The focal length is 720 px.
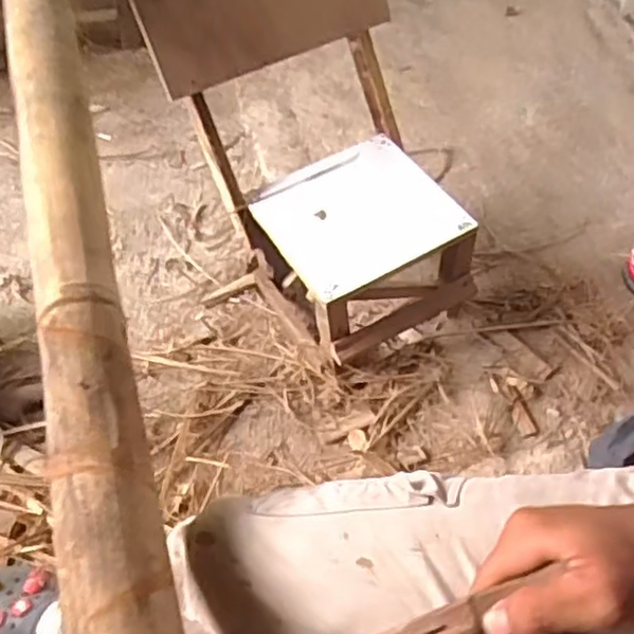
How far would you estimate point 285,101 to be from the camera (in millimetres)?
1666

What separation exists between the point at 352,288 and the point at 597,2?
4.446 ft

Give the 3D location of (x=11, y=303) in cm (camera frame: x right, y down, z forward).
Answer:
(-53.5, -2.3, 131.2)

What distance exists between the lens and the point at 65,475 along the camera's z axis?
51.9cm

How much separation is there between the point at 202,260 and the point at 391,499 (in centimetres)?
96.5

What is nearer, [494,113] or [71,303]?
[71,303]

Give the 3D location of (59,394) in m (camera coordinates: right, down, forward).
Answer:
(-0.191, 0.058, 0.552)

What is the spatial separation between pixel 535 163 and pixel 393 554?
1.306 metres

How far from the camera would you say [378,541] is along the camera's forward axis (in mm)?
490

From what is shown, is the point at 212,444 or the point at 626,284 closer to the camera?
the point at 212,444

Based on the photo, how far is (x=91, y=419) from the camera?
53.5 cm

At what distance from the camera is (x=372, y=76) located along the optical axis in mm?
1248

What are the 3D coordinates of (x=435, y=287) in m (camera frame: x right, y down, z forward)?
(0.214, -0.053, 1.296)

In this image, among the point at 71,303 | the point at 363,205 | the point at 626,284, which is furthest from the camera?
the point at 626,284

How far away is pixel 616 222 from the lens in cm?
148.3

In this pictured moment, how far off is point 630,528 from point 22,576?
33.34 inches

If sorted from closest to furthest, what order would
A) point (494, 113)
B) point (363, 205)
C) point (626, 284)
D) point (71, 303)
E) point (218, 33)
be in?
point (71, 303), point (218, 33), point (363, 205), point (626, 284), point (494, 113)

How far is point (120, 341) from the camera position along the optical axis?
0.592 metres

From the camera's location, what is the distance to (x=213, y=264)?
1.389m

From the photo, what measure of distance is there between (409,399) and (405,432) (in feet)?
0.189

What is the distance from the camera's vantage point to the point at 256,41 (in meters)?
1.114

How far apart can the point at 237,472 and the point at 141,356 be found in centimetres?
27.6

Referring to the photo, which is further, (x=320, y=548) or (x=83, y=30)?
(x=83, y=30)
